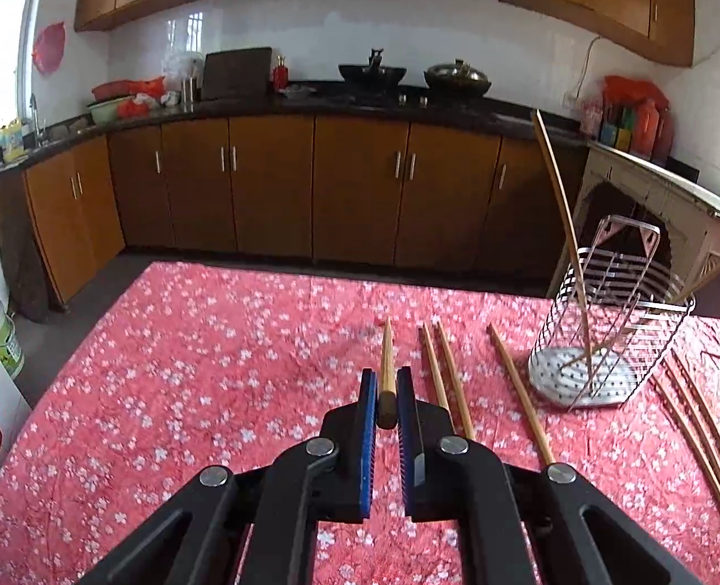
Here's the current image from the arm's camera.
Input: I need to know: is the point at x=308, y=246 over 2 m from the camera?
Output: no
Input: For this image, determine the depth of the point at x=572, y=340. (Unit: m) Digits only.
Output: 0.34
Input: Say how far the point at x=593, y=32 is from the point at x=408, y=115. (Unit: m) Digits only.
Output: 1.36
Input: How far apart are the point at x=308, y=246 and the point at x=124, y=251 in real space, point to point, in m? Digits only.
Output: 1.12
